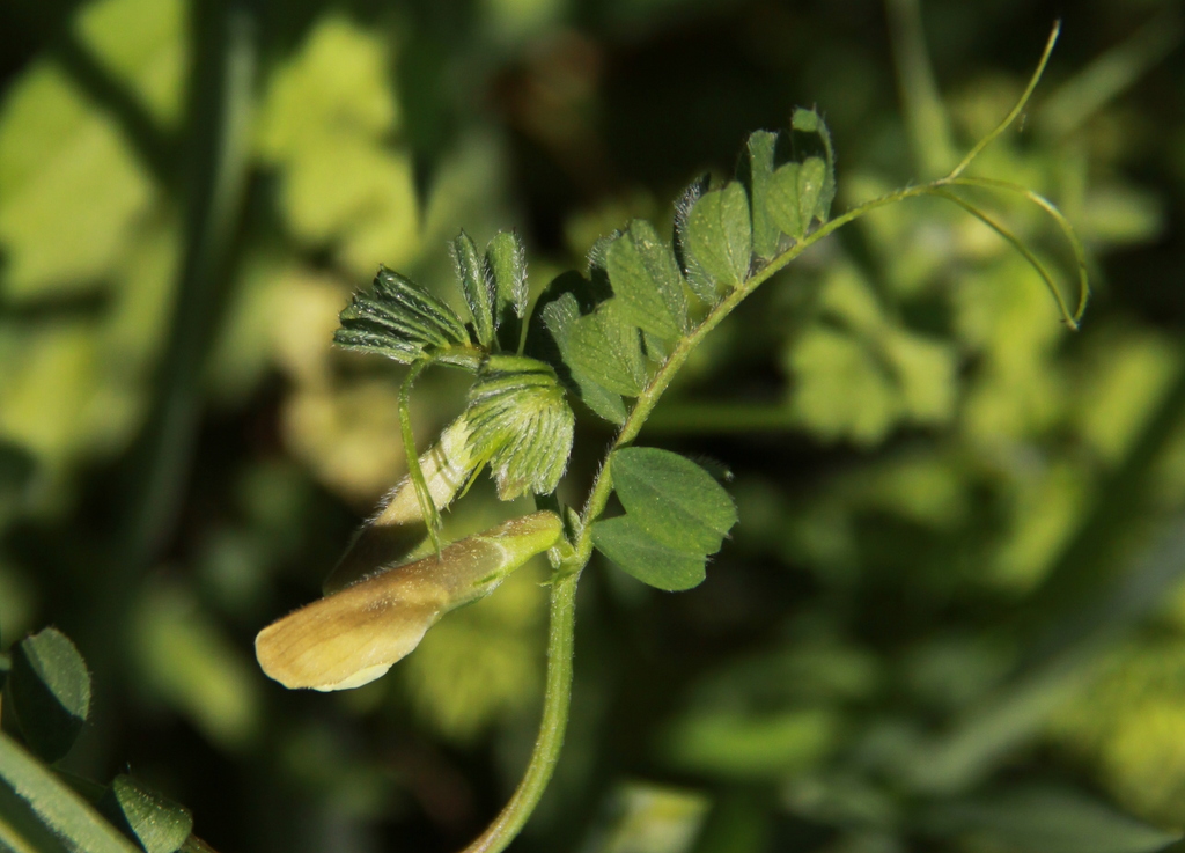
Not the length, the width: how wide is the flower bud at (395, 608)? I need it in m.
About 0.006 meters
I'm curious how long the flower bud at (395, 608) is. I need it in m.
About 0.023 meters
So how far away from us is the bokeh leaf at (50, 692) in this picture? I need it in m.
About 0.119 meters
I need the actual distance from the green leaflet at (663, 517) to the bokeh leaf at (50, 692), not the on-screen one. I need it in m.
About 0.048 meters
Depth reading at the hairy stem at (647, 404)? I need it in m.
About 0.120 meters
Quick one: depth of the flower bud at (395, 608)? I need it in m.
About 0.111 meters
